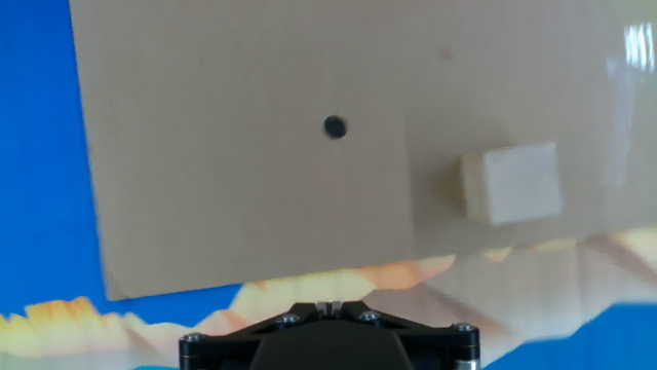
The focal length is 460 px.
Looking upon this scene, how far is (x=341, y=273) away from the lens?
1.441 ft

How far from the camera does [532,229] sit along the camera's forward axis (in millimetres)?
440

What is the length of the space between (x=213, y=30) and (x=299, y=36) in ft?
0.266

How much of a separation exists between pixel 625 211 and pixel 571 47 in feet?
0.535

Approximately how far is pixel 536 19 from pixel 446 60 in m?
0.093

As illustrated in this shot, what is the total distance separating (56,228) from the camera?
0.439m

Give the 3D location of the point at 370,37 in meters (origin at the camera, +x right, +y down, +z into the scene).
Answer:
(0.035, -0.144, 0.435)

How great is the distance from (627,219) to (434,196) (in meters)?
0.185

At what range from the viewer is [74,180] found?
17.25 inches

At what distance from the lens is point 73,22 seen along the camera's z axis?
1.435ft

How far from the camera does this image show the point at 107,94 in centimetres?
43.8

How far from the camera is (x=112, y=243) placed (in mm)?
439

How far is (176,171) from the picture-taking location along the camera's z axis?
1.434 feet

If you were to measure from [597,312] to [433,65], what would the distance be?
0.283 m

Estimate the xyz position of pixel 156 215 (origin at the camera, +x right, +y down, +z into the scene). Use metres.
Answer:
(-0.166, 0.022, 0.438)

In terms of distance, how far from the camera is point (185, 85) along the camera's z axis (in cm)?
43.6

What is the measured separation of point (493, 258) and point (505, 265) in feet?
0.045

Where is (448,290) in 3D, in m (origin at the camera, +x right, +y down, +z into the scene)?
(0.110, 0.094, 0.441)
